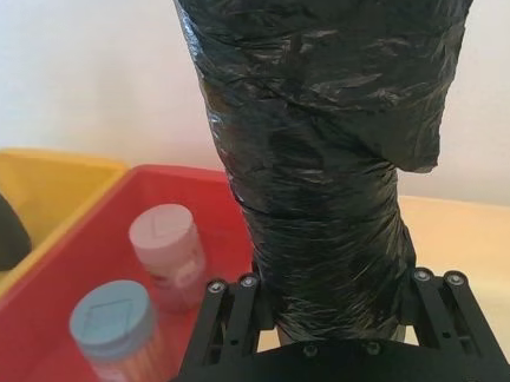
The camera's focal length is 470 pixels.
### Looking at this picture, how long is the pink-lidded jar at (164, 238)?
8.8 centimetres.

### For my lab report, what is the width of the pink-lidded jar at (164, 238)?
4.4 centimetres.

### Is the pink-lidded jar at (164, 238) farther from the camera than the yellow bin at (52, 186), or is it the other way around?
The yellow bin.

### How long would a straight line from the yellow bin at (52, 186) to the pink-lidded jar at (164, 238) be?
22.7 centimetres.

